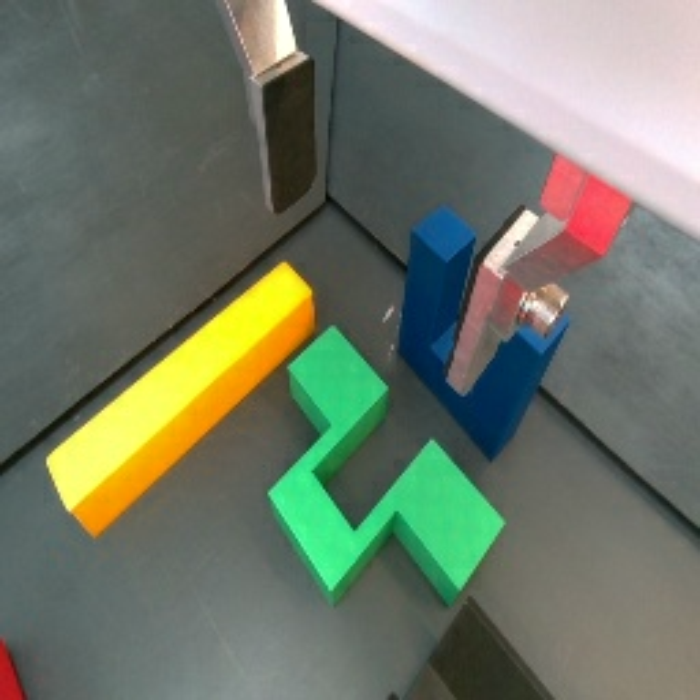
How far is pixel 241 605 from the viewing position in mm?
269

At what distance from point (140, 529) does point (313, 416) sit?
0.132 metres

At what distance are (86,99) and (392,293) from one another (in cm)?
27.0

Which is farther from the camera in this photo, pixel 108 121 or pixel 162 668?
pixel 108 121

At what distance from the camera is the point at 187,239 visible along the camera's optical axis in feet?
1.196

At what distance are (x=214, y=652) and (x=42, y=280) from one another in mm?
234

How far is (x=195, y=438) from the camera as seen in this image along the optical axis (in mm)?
318

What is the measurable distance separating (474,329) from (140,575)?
256 mm

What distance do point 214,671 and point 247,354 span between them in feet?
0.508

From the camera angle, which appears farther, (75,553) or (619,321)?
(619,321)

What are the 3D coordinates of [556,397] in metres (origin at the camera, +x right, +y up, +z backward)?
(0.165, -0.026, -0.326)

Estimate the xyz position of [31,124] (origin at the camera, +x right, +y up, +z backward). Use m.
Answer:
(-0.223, 0.123, -0.304)

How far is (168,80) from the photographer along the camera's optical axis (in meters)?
0.351

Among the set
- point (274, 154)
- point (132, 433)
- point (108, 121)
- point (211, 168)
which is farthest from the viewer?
point (211, 168)

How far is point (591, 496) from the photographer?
0.990 ft

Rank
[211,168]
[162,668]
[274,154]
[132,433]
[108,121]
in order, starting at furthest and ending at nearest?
[211,168] → [108,121] → [132,433] → [162,668] → [274,154]

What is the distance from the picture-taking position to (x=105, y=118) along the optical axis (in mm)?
329

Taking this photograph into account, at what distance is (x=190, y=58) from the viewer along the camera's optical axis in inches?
14.18

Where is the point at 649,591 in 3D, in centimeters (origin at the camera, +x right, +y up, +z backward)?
(19.8, -11.5, -27.3)

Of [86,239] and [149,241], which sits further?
[149,241]

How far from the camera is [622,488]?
304 millimetres

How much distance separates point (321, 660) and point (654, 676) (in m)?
0.197

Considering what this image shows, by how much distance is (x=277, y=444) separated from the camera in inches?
12.60
